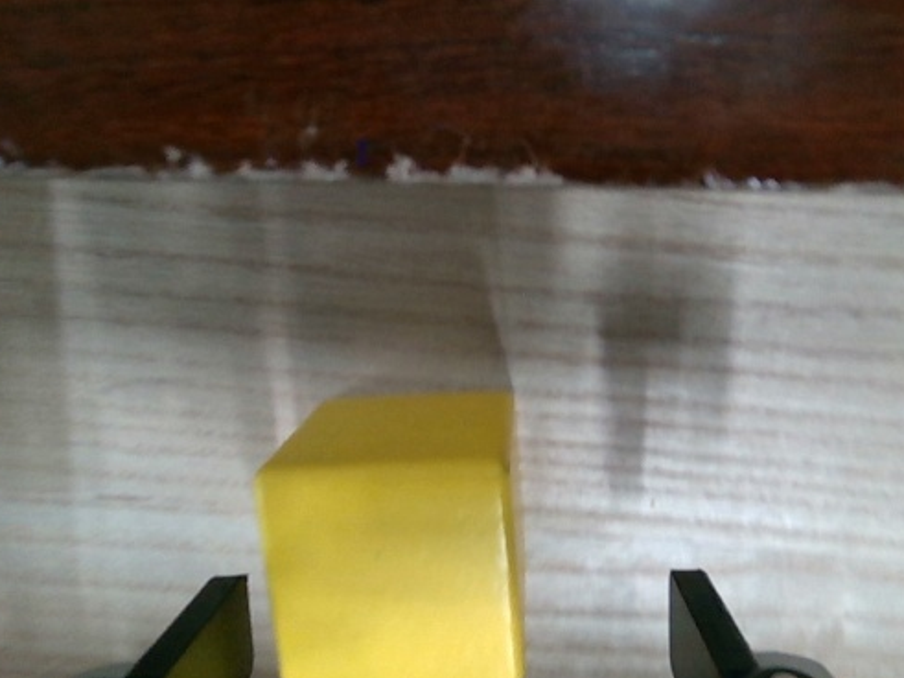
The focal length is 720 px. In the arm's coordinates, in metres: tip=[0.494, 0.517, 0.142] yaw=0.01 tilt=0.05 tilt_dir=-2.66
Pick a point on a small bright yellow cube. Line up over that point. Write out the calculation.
Small bright yellow cube: at (398, 538)
Going straight down, the gripper lands at: (460, 584)
Error right in the image ≈ -0.007 m
Error up in the image ≈ 0.026 m
Image right, in the arm's axes = (cos(yaw), sin(yaw)) = (cos(0.01), sin(0.01)) = (1.000, 0.010)
Image up, in the arm's axes = (-sin(yaw), cos(yaw)) = (-0.010, 1.000)
Move = error right × image right + error up × image up = -0.007 × (1.000, 0.010) + 0.026 × (-0.010, 1.000) = (-0.007, 0.026) m
New position = tip + move = (0.494, 0.517) + (-0.007, 0.026) = (0.487, 0.543) m
Length of the move = √((-0.007)² + 0.026²) = 0.027 m
Lined up before moving (within 0.02 m)? 0.027 ≥ 0.02, so no
